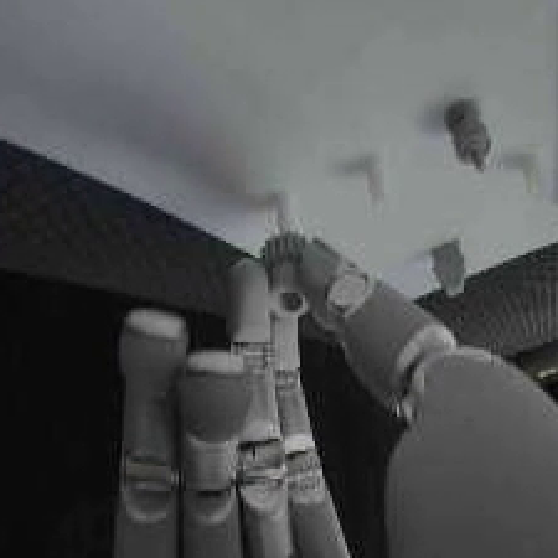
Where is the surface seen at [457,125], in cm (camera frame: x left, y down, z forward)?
(-6.3, -5.0, 11.2)

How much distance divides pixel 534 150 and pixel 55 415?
1.569ft

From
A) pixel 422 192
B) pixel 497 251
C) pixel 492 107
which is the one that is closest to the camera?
pixel 492 107

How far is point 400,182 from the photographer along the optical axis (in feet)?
0.484

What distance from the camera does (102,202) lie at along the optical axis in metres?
0.135

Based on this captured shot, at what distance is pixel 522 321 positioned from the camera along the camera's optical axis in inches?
14.37

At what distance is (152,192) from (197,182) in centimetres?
1.9

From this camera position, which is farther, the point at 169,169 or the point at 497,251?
the point at 497,251

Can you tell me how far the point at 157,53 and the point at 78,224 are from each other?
8.0 centimetres

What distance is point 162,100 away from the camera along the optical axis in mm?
104

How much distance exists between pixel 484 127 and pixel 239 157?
0.091 meters

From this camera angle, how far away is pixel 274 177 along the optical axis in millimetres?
141

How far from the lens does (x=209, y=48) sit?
92 millimetres

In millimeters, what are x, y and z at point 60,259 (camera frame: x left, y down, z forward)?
(110, -14, 156)

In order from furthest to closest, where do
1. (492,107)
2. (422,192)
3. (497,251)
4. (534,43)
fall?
(497,251)
(422,192)
(492,107)
(534,43)

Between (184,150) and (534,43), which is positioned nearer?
(534,43)

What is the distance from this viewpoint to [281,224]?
0.476 feet

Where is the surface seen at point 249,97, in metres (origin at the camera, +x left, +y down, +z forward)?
(0.011, -0.048, 0.108)

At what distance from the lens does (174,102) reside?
0.105 meters

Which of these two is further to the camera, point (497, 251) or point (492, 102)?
point (497, 251)

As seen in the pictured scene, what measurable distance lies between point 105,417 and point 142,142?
371 millimetres

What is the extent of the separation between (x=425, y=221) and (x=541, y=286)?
0.207m

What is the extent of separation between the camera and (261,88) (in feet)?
0.345
